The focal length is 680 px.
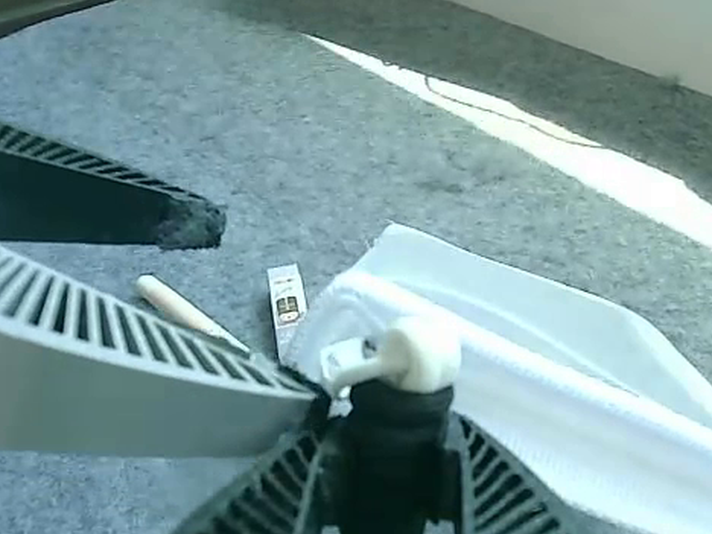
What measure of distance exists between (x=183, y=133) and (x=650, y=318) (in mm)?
342

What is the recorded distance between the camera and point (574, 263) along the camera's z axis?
1.216 ft

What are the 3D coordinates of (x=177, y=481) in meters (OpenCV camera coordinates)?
(-0.075, 0.090, 0.293)

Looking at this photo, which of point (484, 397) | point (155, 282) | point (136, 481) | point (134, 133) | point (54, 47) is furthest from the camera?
point (54, 47)

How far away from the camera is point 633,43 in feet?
1.714

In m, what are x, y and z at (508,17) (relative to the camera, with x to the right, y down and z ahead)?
(0.134, -0.218, 0.605)

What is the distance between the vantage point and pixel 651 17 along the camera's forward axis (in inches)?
19.77

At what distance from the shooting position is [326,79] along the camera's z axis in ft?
1.810

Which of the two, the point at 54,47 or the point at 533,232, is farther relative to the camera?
the point at 54,47

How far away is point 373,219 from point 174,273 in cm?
11.7

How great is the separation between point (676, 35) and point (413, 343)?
472mm

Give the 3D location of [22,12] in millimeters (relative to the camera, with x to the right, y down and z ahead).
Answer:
(-303, -231, 676)

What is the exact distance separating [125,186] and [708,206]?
34.9 cm

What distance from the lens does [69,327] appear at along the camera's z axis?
10.6cm

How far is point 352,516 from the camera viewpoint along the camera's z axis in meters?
0.122

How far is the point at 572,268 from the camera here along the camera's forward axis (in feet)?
1.206

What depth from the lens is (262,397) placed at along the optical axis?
11.8 cm

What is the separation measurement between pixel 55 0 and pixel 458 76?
0.398 meters

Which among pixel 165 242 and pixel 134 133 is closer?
pixel 165 242

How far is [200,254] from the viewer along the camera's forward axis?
0.406m

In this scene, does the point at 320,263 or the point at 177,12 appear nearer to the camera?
the point at 320,263

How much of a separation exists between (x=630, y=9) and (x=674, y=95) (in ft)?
0.247

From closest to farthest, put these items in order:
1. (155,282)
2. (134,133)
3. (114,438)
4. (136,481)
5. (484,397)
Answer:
1. (114,438)
2. (484,397)
3. (136,481)
4. (155,282)
5. (134,133)
